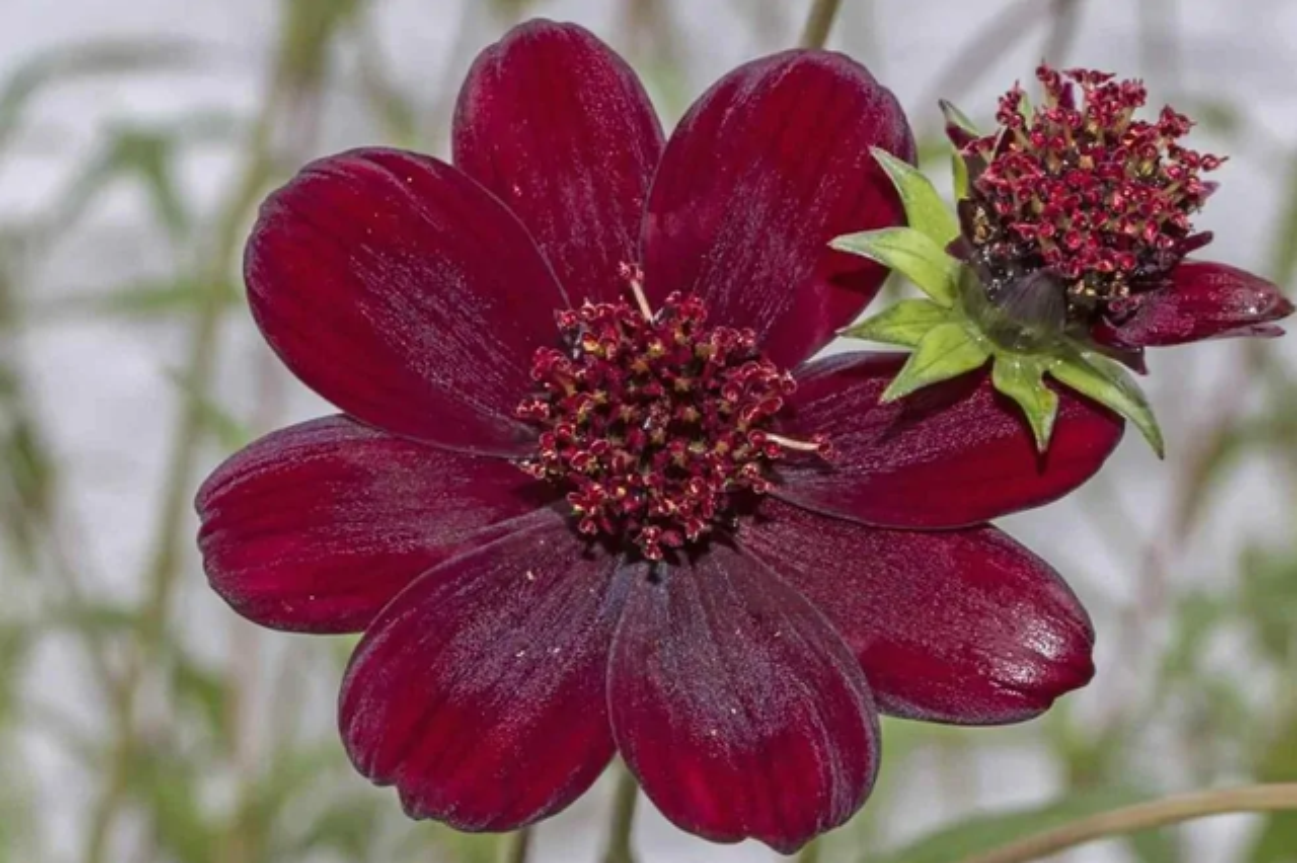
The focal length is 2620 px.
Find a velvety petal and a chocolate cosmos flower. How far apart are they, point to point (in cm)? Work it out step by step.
Velvety petal: at (935, 614), depth ~ 12.5 cm
Chocolate cosmos flower: at (637, 460), depth ~ 13.3 cm
Gap in the image plane ~ 1.6 cm
Depth gap = 13.3 - 12.5 = 0.8 cm
Total distance = sqrt(gap in the image plane**2 + depth gap**2) = sqrt(1.6**2 + 0.8**2) = 1.8 cm
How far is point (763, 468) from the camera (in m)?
0.134
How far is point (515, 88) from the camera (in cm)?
12.7
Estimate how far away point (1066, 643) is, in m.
0.122
